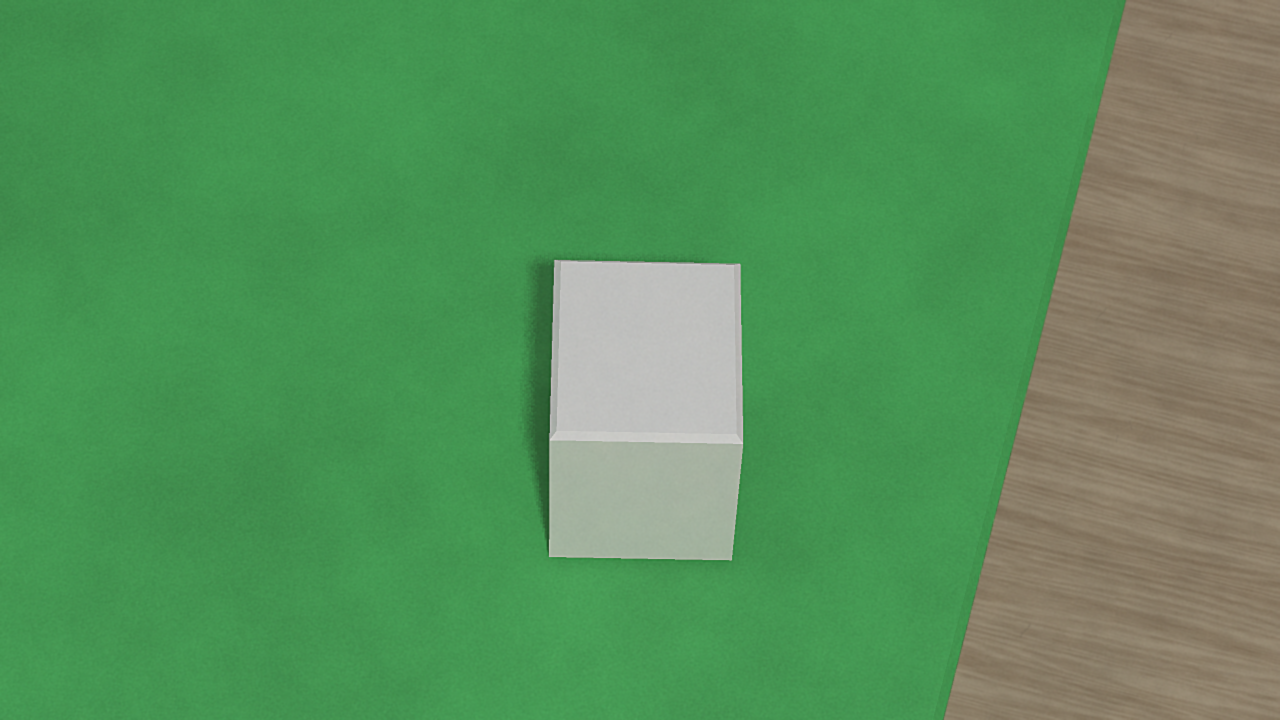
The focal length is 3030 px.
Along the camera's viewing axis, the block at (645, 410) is 24.7 inches out.
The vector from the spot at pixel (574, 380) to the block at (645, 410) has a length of 0.7 inches.
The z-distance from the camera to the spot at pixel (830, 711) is 25.4 inches.
